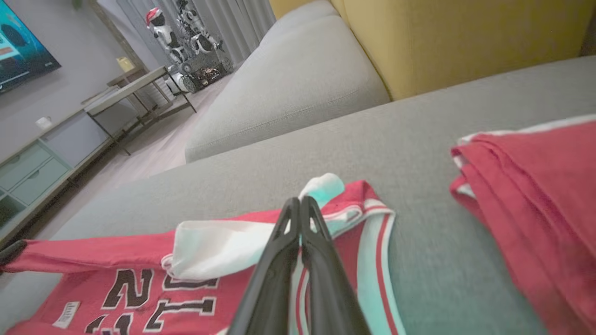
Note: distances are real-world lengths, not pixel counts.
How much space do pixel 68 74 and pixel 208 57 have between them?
1.494 m

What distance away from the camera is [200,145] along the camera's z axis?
60.8 centimetres

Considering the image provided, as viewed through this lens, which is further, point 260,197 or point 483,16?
point 483,16

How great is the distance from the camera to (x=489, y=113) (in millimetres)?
231

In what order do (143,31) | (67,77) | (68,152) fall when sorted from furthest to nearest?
(143,31) → (67,77) → (68,152)

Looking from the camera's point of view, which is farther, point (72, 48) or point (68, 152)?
point (72, 48)

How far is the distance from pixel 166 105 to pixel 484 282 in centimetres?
351.5

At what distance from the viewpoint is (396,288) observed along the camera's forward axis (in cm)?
14.5

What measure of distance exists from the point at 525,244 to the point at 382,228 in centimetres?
8.1

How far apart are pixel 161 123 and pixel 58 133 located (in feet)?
2.793

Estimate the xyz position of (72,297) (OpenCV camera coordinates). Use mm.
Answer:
(-266, 131, 257)

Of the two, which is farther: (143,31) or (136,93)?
(143,31)

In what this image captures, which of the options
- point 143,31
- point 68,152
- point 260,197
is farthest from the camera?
point 143,31

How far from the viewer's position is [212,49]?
294.5 cm

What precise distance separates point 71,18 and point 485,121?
370.4 cm

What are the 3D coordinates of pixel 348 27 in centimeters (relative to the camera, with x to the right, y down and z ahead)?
(21.6, -67.4, 96.2)

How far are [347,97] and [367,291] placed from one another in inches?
17.56

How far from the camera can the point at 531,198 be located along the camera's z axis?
4.15 inches

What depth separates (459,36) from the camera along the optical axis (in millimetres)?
354

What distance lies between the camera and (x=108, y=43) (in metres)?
2.600

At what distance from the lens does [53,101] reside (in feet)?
6.640

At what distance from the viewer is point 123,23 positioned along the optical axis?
2.933 metres

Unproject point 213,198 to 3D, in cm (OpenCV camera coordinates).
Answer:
(-10.9, 1.6, 29.4)
